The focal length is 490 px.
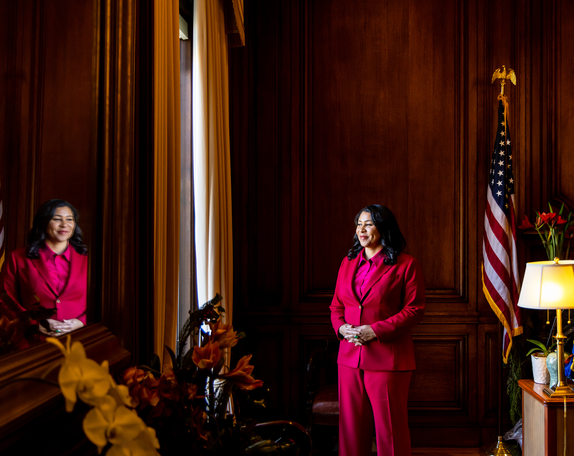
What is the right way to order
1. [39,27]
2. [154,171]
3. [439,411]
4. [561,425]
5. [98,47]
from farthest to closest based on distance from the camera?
1. [439,411]
2. [561,425]
3. [154,171]
4. [98,47]
5. [39,27]

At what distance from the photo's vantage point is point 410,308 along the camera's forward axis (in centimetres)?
286

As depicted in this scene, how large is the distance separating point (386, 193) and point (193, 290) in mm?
2010

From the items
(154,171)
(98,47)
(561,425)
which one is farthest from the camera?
(561,425)

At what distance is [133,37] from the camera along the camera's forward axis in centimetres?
153

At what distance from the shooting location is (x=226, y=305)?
3.08 metres

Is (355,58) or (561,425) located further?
(355,58)

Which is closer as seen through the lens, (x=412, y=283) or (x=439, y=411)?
(x=412, y=283)

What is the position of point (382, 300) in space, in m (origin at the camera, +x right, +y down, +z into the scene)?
(0.57, 0.43, 2.88)

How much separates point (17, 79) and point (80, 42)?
1.15 ft

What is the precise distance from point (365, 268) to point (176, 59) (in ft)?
5.47

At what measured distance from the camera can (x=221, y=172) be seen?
3.00 meters

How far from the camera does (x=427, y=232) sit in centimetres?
410

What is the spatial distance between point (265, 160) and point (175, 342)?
2388 millimetres

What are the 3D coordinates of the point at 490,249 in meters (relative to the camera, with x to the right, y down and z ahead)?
(1.58, 0.16, 3.78)

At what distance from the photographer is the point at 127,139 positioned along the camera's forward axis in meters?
1.46

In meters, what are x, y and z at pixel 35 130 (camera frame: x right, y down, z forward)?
(-0.53, -0.20, 1.02)

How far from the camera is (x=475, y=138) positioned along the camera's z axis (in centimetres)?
407

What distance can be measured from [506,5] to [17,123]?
13.9 feet

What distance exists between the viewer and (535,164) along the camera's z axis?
407 cm

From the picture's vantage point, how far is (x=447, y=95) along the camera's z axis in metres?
4.11

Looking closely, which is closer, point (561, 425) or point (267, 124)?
point (561, 425)

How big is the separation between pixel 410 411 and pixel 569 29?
3446 millimetres
